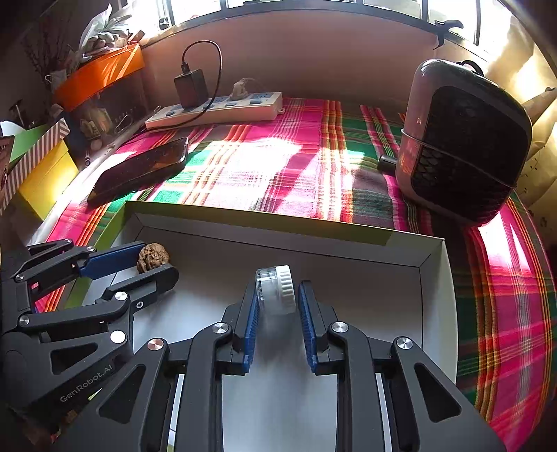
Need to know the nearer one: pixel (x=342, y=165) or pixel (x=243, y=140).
pixel (x=342, y=165)
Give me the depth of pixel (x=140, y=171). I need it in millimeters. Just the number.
221
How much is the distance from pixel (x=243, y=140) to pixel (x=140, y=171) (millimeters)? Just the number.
139
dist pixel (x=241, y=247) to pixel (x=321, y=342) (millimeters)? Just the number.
96
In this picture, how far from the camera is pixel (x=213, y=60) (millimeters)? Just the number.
345
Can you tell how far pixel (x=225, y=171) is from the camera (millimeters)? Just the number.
212
